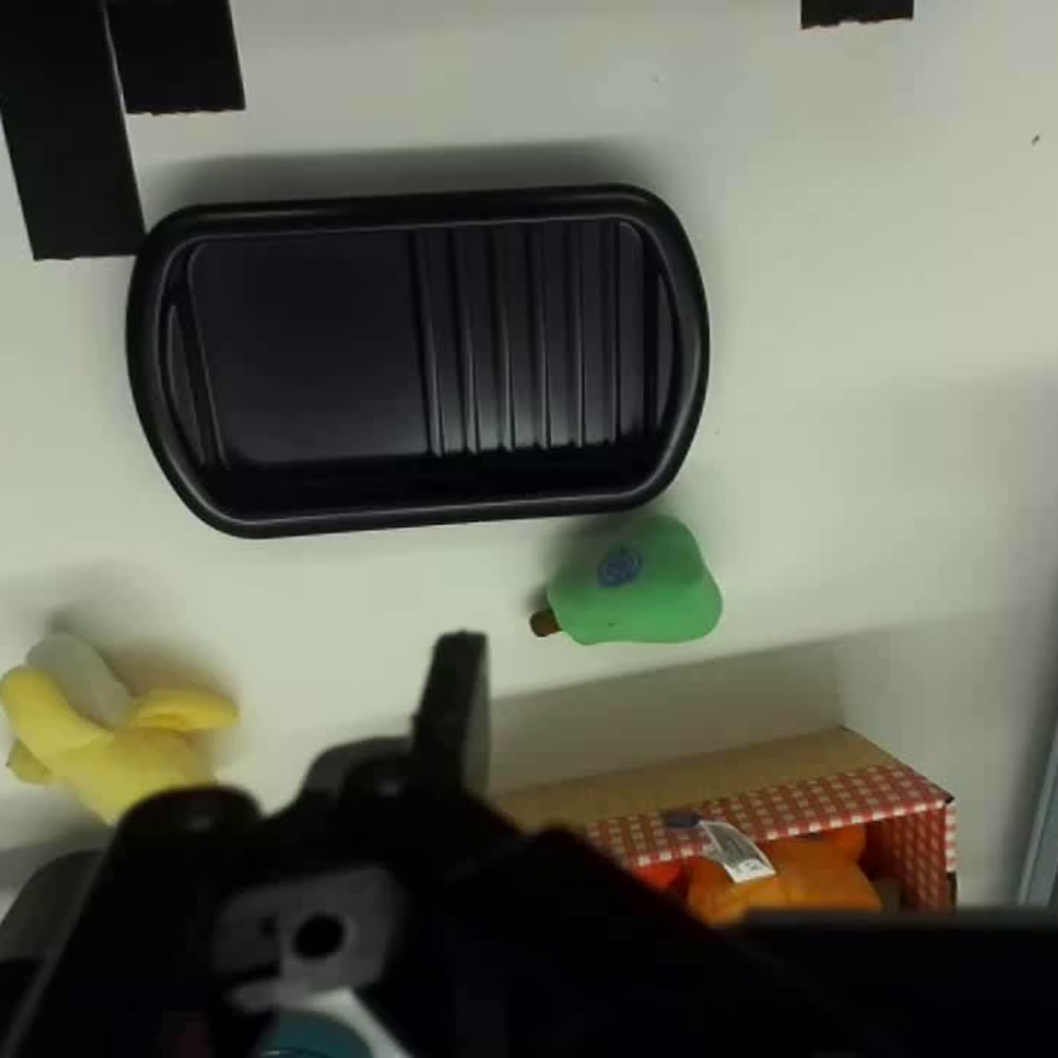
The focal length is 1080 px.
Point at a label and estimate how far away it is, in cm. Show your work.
Position in the image: (728, 850)
Opposite edges: (699, 824), (763, 878)
Size in the image = sqrt((763 - 699)^2 + (878 - 824)^2) = 84 px
Actual size ≈ 3.9 cm
Depth = focal length * actual size / size in the image = 1080 * 3.9 / 84 = 50.1 cm
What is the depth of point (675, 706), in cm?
61.0
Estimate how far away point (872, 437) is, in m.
0.552
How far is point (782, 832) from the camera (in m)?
0.520
